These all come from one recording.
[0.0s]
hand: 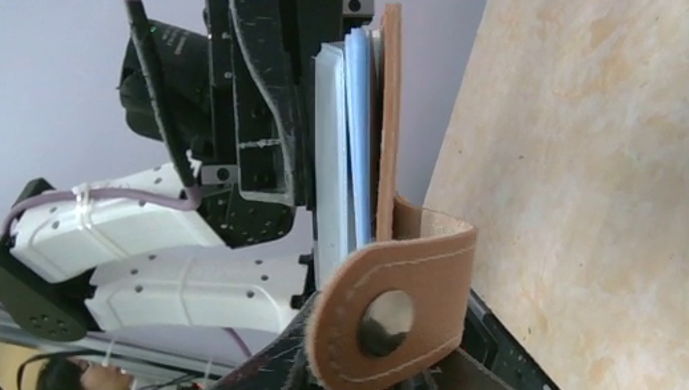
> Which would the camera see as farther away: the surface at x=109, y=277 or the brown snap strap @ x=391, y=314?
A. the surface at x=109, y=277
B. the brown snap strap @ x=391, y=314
A.
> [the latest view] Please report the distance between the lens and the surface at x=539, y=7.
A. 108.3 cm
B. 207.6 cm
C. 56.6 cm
C.
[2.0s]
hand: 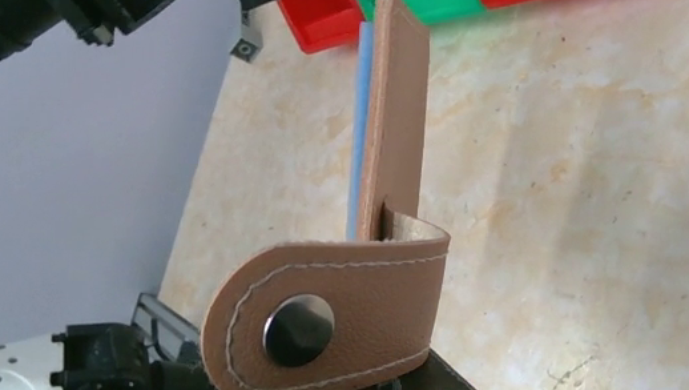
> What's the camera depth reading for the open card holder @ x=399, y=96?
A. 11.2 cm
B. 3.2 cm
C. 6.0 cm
A.
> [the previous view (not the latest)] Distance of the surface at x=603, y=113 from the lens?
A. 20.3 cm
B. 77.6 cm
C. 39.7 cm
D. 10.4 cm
C.
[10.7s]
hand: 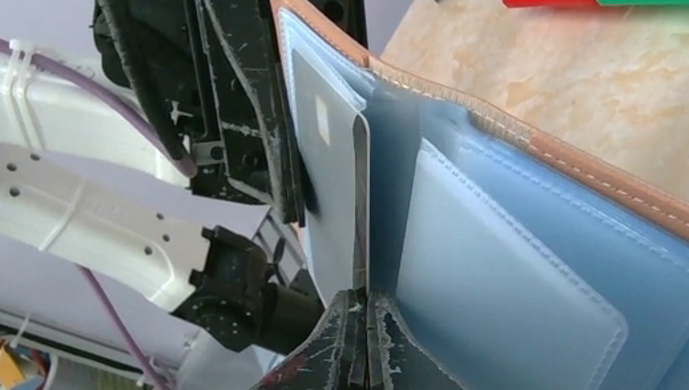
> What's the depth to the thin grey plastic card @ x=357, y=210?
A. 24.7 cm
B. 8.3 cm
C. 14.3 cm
C.
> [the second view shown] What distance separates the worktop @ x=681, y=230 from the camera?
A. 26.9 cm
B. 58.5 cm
A.
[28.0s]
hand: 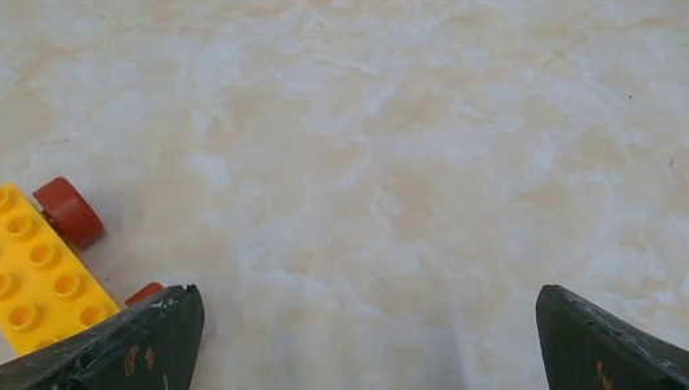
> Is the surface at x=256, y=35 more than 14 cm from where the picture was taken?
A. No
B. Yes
B.
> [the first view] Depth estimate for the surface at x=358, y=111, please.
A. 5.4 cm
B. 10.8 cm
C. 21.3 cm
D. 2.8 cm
B.
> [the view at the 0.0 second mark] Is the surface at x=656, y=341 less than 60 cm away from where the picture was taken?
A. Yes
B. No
A.
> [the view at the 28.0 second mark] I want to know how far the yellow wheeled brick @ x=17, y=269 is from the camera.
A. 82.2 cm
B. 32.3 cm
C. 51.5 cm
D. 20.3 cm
D.
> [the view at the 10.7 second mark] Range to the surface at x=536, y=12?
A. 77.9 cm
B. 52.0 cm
B.
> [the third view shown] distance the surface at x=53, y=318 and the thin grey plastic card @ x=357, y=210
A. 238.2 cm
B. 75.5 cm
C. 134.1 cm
B.
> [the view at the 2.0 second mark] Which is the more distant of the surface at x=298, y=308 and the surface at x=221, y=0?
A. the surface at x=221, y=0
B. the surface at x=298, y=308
A.
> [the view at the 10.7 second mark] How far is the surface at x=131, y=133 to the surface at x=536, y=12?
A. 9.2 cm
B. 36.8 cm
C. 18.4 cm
B.
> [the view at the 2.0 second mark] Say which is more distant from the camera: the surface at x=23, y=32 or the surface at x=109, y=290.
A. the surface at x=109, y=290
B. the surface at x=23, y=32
A.
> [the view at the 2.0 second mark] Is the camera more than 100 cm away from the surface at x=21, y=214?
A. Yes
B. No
B.
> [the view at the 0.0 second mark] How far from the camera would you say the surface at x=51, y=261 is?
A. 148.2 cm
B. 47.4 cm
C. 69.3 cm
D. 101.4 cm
B.
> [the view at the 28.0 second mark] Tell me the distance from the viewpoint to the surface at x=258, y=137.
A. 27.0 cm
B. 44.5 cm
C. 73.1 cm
A.
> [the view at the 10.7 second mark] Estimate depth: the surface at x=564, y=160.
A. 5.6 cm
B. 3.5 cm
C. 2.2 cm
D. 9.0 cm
D.
